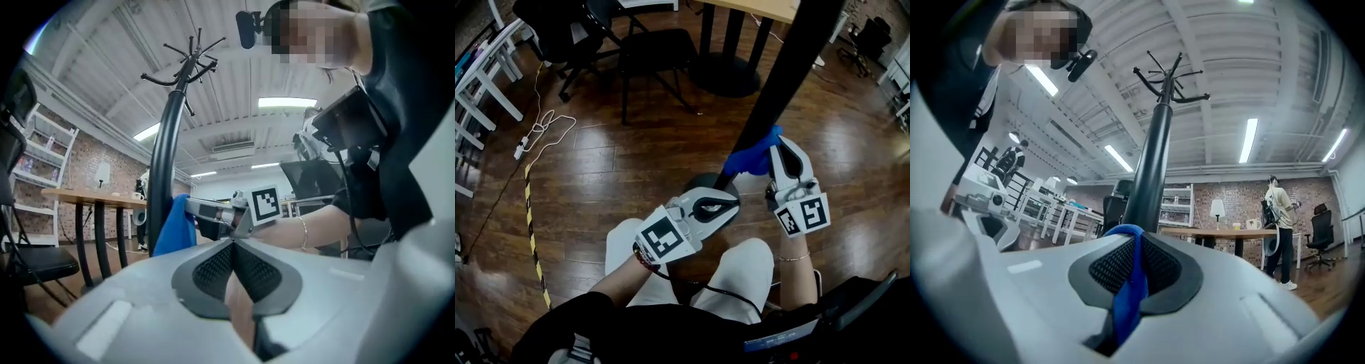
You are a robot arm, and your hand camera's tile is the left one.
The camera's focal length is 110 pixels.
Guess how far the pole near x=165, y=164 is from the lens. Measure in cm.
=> 19.4
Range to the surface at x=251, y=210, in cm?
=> 17.2
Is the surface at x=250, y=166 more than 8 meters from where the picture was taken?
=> no
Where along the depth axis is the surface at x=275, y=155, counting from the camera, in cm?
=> 492.5
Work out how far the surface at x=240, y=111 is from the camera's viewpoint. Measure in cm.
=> 254.2
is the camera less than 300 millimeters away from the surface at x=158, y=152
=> yes
